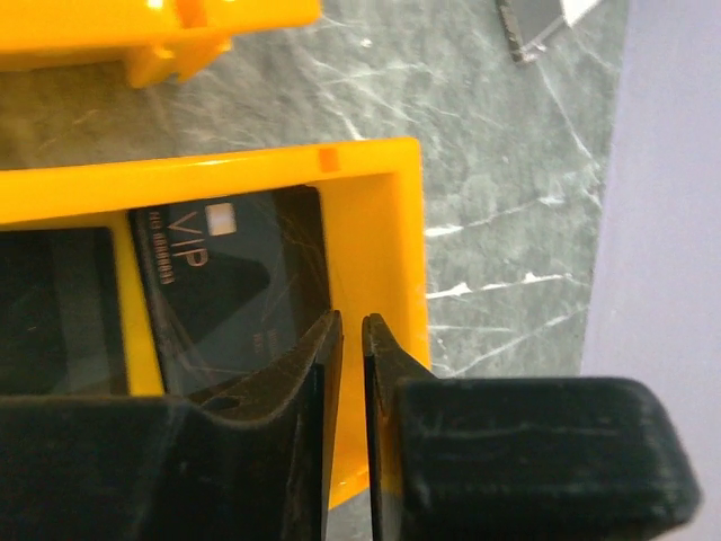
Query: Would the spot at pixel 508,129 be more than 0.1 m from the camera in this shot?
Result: Yes
